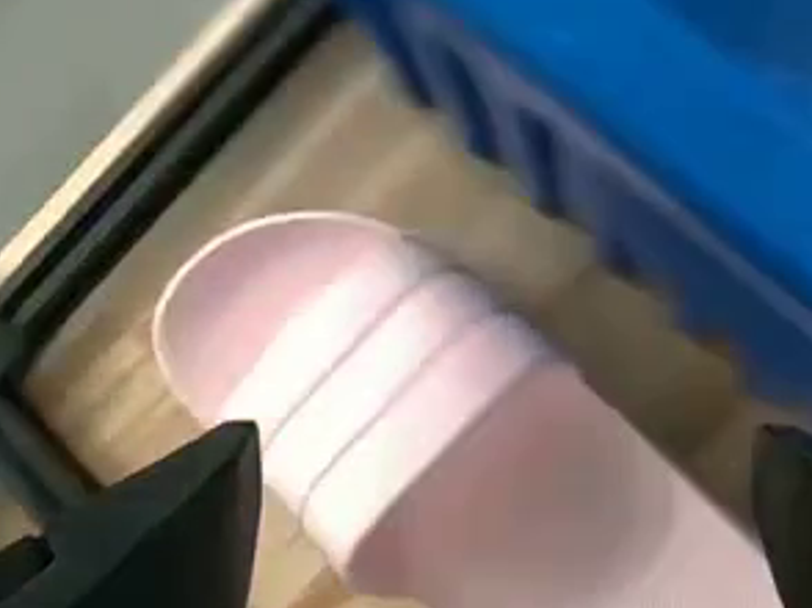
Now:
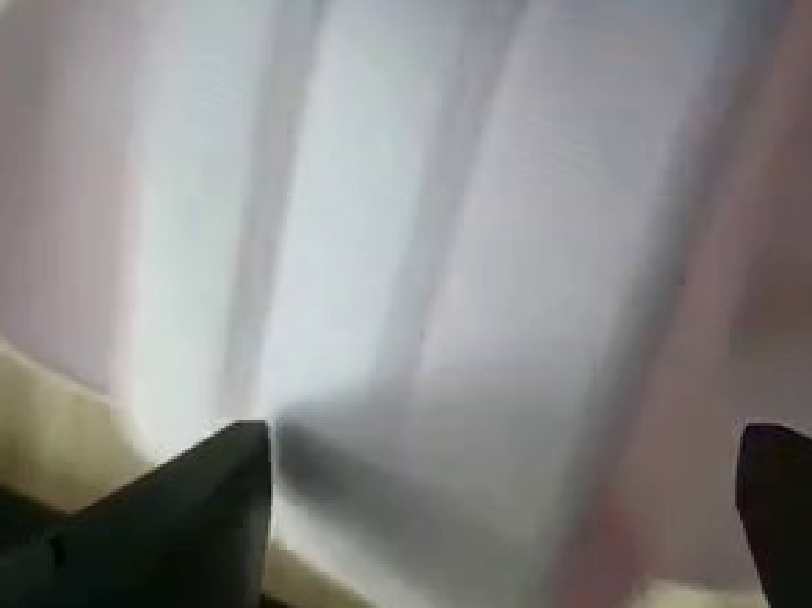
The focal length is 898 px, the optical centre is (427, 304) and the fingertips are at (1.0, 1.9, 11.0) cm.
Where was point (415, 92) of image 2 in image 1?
[409, 356]
